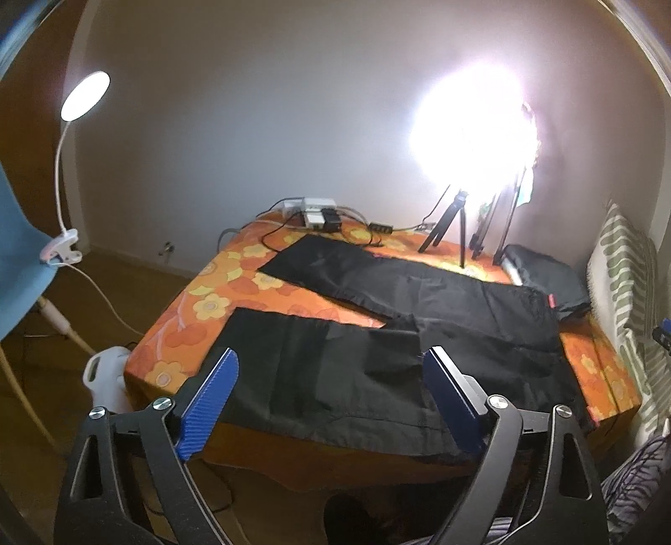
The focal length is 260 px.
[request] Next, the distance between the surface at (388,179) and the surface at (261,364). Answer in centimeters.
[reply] It comes to 57.6 centimeters.
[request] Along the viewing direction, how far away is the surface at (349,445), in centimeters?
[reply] It's 21.9 centimeters away.
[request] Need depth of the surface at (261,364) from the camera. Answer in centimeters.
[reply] Approximately 29.6 centimeters.
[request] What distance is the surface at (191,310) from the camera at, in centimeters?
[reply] About 36.6 centimeters.
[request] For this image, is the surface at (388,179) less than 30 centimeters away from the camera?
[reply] no
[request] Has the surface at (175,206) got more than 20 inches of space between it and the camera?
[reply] yes
